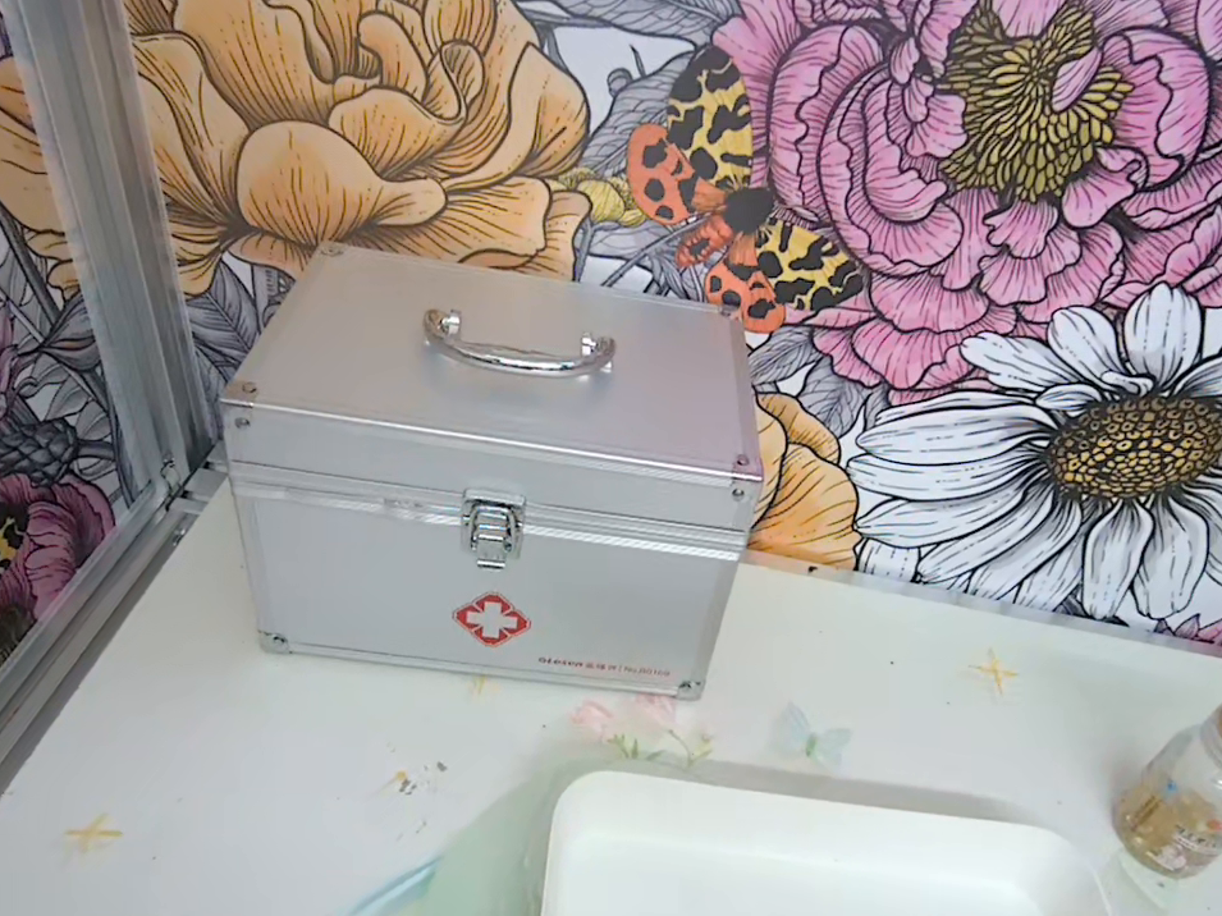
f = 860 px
From this photo, how wide is the silver case at (383, 444) (inches)? No need to be exact. Answer: 10 inches
Camera distance of the silver case at (383, 444) (inches)? No need to be exact. Answer: 16 inches
